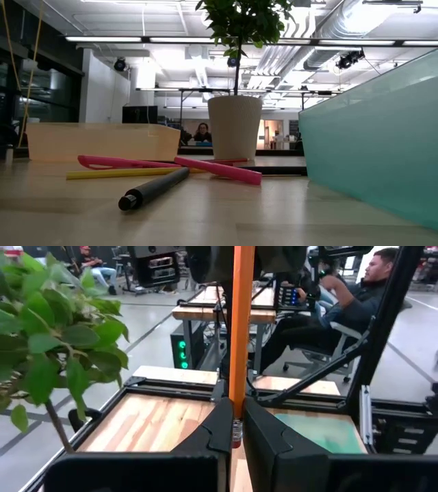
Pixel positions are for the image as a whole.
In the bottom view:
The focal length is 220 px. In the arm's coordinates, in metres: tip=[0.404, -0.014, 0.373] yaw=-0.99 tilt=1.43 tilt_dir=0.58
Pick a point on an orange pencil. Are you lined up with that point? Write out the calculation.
Orange pencil: at (241, 327)
Going straight down, the gripper lands at: (241, 409)
Error right in the image ≈ -0.001 m
Error up in the image ≈ 0.000 m
Image right, in the arm's axes = (cos(yaw), sin(yaw)) = (cos(-0.99), sin(-0.99)) = (0.549, -0.836)
Image up, in the arm's axes = (-sin(yaw), cos(yaw)) = (0.836, 0.549)
Move = error right × image right + error up × image up = -0.001 × (0.549, -0.836) + 0.000 × (0.836, 0.549) = (-0.001, 0.001) m
Goal = tip + move = (0.404, -0.014) + (-0.001, 0.001) = (0.403, -0.013) m
Distance to move = √((-0.001)² + 0.001²) = 0.001 m
Lined up (within 0.02 m)? 0.001 < 0.02, so yes
